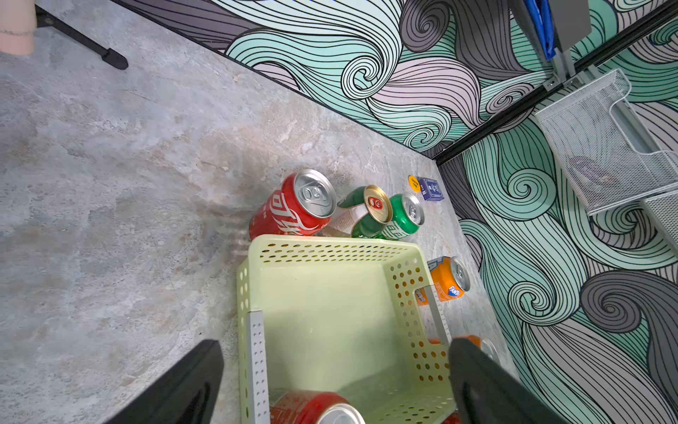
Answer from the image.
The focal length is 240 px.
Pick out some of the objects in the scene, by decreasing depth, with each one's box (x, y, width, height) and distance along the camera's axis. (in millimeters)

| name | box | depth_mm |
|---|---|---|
| small blue box | [418, 178, 27, 23] | 689 |
| white wire mesh basket | [536, 69, 142, 146] | 528 |
| orange soda can | [415, 257, 55, 49] | 366 |
| green soda can | [377, 194, 47, 46] | 358 |
| light green plastic basket | [236, 235, 220, 189] | 345 |
| green soda can | [322, 185, 71, 53] | 306 |
| red soda can | [249, 169, 88, 71] | 241 |
| red soda can | [269, 389, 96, 35] | 192 |

